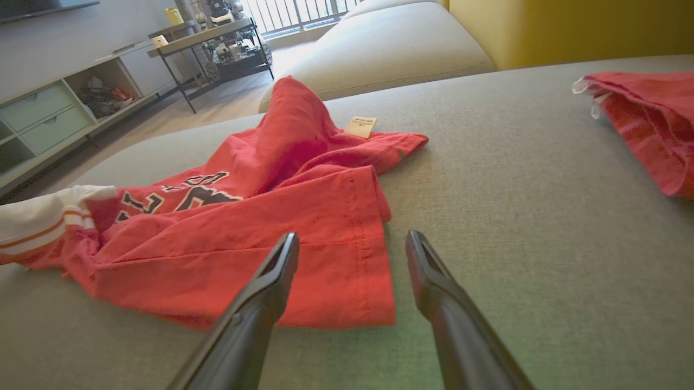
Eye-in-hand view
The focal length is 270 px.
1. Which of the surface at x=317, y=172 and the surface at x=410, y=91 is at the greater distance from the camera?
surface at x=410, y=91
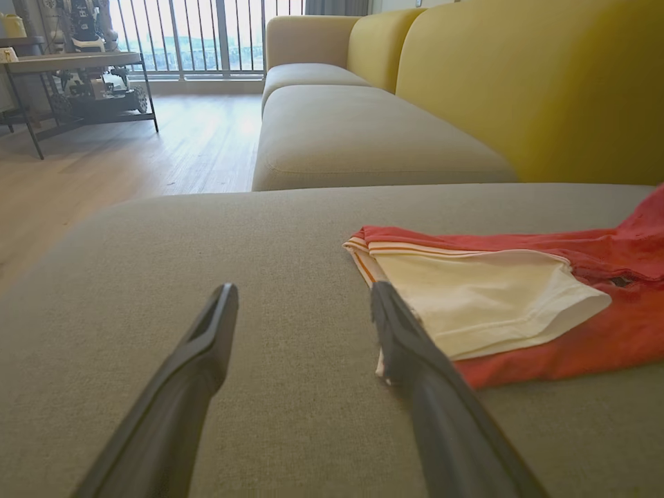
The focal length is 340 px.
2. Which of the surface at x=332, y=56 and the surface at x=644, y=449 is at the greater distance from the camera?
surface at x=332, y=56
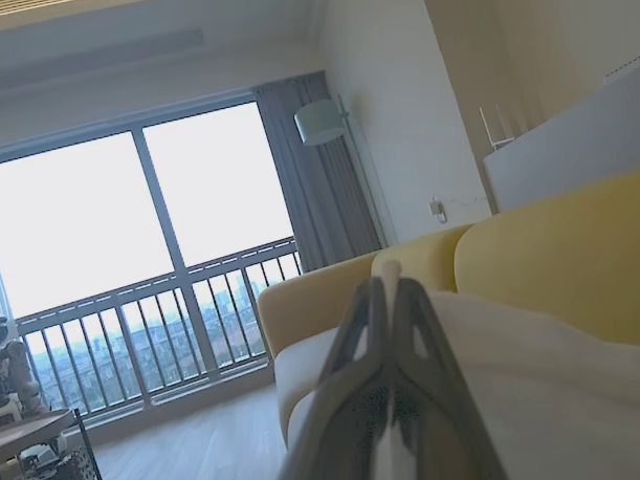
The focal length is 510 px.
3. Which of the surface at x=178, y=401 and the surface at x=352, y=269 is at the greater distance from the camera?
surface at x=178, y=401
